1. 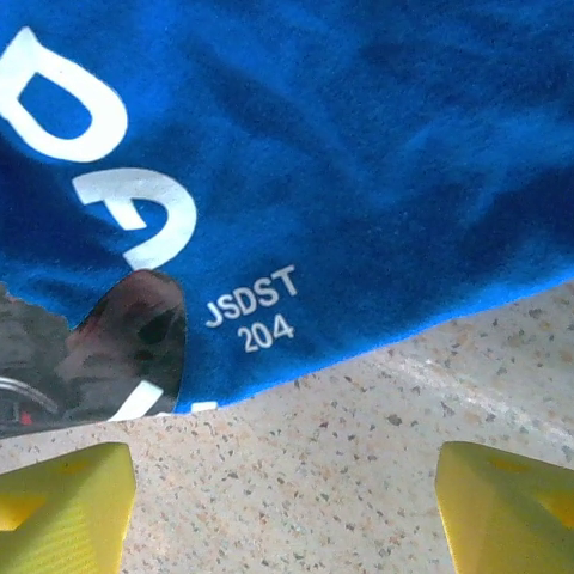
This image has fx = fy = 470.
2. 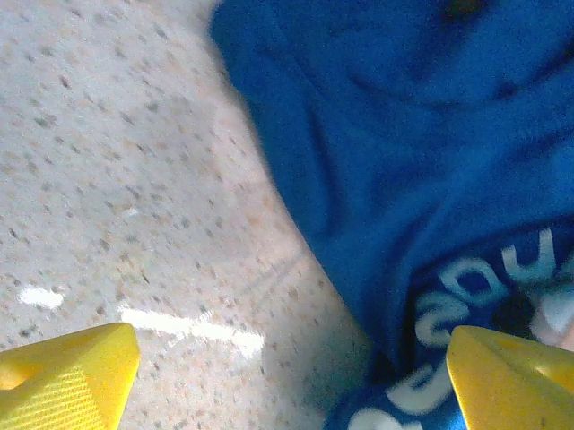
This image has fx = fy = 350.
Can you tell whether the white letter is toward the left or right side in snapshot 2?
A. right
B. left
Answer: A. right
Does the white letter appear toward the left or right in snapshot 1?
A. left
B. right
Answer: A. left
